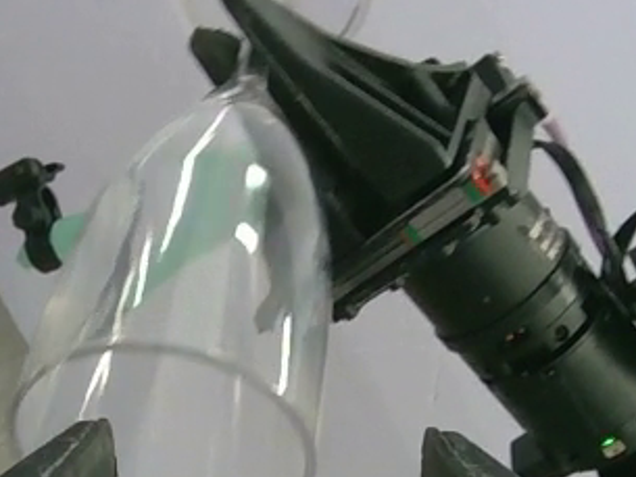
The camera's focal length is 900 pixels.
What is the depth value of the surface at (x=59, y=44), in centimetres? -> 82.2
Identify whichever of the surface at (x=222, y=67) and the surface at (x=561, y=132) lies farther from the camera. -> surface at (x=561, y=132)
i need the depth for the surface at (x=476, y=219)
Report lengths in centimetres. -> 27.5
